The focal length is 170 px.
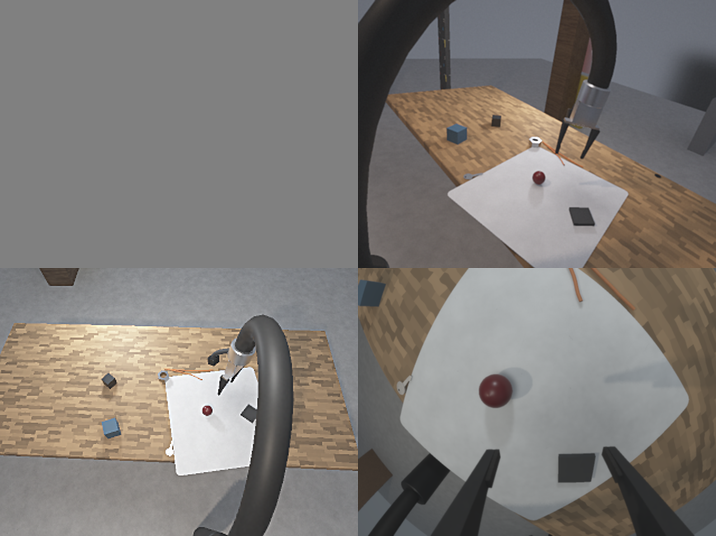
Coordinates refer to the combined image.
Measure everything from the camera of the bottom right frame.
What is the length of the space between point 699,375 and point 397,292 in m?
0.48

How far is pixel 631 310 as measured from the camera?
0.472 ft

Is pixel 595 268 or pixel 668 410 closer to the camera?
pixel 595 268

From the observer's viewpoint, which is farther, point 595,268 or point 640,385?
point 640,385

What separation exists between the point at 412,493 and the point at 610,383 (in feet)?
1.62

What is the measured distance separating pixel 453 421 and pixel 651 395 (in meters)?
0.27

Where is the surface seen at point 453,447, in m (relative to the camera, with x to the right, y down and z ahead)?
(-0.136, 0.074, 0.238)

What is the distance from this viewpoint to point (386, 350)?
0.645ft

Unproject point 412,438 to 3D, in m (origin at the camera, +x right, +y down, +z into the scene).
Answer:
(-1.099, 0.324, 1.144)

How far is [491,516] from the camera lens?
1.37m

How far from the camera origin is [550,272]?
140 mm

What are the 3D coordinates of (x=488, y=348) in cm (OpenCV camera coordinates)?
(-5.6, -6.2, 17.8)

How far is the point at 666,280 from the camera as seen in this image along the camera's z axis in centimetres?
11.9

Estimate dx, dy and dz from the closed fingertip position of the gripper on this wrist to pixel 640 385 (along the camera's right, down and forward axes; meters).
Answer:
(0.114, -0.050, 0.078)

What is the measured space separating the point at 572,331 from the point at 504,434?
153mm

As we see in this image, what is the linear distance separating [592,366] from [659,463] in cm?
19.9

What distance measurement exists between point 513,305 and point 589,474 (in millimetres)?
240

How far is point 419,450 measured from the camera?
1180 mm

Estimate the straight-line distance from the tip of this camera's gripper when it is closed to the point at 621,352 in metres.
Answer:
0.14

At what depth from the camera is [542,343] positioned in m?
0.17

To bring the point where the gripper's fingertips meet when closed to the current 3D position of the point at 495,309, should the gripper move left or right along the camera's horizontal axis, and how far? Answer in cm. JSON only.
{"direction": "left", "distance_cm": 5.6}

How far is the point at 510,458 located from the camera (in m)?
0.23

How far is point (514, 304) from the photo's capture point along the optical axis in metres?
0.16
